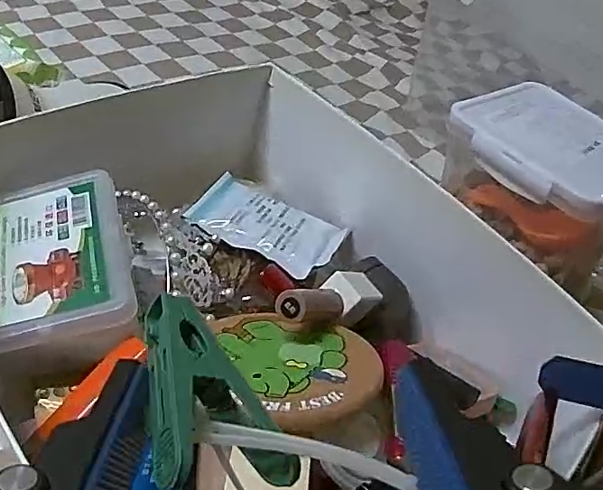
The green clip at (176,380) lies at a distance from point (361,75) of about 616 mm.
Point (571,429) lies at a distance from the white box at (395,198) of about 172 mm.
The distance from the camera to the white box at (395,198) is 338 mm.
